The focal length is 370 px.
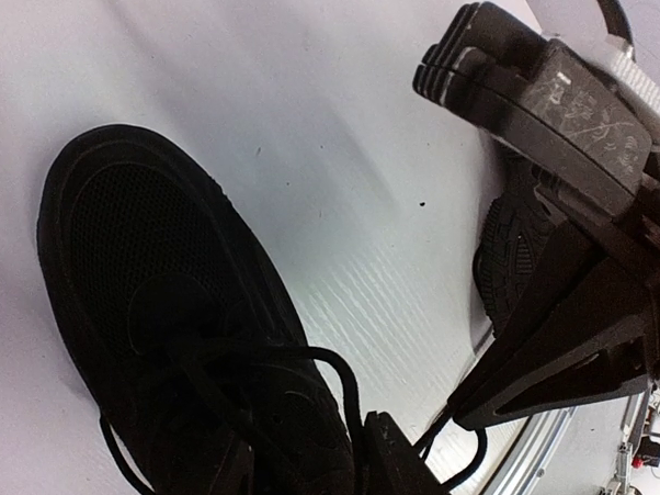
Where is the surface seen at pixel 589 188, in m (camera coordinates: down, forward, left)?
(-0.011, 0.062, -0.052)

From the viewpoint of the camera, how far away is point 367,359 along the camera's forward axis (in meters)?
0.232

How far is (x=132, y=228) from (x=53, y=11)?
15.1 cm

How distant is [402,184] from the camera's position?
0.251 metres

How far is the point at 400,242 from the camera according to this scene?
24.8 cm

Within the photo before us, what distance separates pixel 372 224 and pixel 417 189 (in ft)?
0.161

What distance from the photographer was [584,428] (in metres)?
0.425

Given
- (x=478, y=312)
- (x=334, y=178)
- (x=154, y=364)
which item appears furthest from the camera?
(x=478, y=312)

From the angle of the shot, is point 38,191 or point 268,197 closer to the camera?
point 38,191

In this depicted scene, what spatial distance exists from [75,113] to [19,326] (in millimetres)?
107

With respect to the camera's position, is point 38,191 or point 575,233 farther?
point 38,191

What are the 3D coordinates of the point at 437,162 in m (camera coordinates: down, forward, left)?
(-0.064, 0.271, -0.082)

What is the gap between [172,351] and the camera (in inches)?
4.11

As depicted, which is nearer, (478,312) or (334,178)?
(334,178)

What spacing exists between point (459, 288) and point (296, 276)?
141 mm

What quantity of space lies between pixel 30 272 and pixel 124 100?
3.82 inches

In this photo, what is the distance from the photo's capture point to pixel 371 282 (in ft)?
0.768

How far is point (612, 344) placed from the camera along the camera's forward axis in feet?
0.279

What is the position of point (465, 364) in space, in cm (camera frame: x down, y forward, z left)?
(9.6, 28.4, -11.2)

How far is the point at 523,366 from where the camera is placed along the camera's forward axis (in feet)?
0.340

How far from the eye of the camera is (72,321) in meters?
0.101

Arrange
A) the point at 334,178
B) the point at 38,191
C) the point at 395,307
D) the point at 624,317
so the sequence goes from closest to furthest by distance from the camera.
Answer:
the point at 624,317 → the point at 38,191 → the point at 334,178 → the point at 395,307

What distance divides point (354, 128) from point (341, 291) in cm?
10.3
